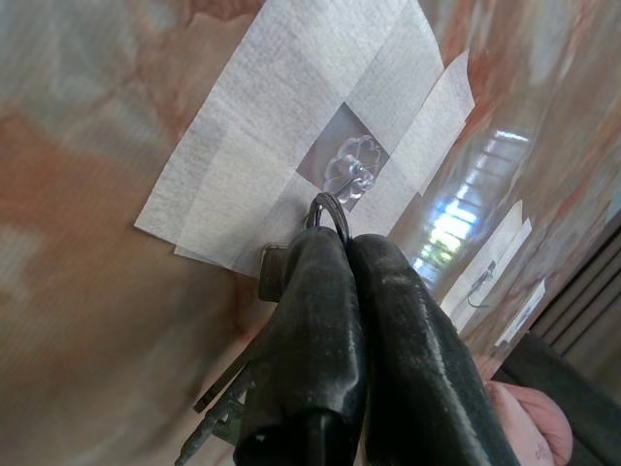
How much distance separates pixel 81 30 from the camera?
2.52 inches

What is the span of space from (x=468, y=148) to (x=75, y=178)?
0.489 ft

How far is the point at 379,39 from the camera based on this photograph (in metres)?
0.104

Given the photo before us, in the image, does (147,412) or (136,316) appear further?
(147,412)

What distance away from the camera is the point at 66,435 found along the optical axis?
10.5 centimetres

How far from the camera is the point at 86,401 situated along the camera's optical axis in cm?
10.4

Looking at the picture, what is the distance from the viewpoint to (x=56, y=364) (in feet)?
0.302

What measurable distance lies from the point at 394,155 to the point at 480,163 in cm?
7.4

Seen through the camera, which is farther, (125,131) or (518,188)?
(518,188)

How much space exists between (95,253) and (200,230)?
0.024 meters

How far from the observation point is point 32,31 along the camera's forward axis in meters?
0.061

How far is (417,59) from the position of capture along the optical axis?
0.117 metres

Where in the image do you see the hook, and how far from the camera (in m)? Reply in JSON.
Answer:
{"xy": [351, 175], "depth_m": 0.127}

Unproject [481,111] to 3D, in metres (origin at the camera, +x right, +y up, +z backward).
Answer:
(0.070, 0.048, -0.159)

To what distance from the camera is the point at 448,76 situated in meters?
0.131

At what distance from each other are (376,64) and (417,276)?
2.40 inches

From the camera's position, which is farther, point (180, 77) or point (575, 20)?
point (575, 20)

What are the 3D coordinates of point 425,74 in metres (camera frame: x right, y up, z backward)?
(0.037, 0.049, -0.123)
